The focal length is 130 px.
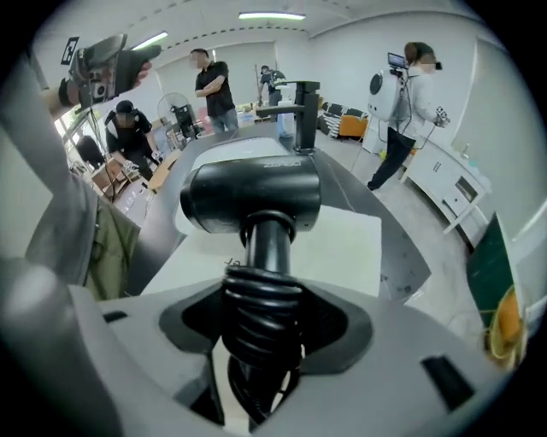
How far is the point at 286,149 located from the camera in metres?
0.36

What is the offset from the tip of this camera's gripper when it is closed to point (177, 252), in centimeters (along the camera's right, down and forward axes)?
(-12.9, 0.0, 6.6)

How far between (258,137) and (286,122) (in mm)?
138

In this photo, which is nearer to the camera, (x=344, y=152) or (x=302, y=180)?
(x=302, y=180)

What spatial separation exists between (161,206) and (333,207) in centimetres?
36.5

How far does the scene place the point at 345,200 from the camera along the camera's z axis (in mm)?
210

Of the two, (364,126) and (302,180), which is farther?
(364,126)

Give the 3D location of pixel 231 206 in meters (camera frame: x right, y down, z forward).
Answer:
(-0.027, -0.008, 0.097)

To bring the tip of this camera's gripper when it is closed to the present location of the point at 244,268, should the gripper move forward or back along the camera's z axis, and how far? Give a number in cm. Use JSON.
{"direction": "back", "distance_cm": 3.3}

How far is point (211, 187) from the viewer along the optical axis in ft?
0.32

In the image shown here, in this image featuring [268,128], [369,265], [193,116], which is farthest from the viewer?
[193,116]

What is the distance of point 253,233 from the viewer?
3.67 inches

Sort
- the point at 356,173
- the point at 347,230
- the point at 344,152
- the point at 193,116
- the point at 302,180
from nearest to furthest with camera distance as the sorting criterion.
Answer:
the point at 302,180
the point at 347,230
the point at 356,173
the point at 344,152
the point at 193,116

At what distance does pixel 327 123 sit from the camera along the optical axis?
89.55 inches

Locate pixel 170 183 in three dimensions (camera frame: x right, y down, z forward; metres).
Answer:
(-0.278, -0.102, 0.320)

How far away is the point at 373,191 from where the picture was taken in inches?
50.50

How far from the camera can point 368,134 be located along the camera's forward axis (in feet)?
5.87

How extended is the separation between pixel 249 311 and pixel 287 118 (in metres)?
0.49

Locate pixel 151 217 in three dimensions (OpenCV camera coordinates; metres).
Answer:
(-0.256, -0.002, 0.234)

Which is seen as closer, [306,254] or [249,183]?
[249,183]

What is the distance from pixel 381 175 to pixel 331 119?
6.400 feet

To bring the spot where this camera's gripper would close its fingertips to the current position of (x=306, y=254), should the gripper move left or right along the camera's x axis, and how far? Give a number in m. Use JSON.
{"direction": "right", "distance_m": 0.058}

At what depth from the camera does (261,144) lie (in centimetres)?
42.0

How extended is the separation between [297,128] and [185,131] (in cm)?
385.4

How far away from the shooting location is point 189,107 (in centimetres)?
236.0

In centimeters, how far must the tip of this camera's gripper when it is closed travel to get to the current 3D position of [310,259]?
7.6

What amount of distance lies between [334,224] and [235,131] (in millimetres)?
633
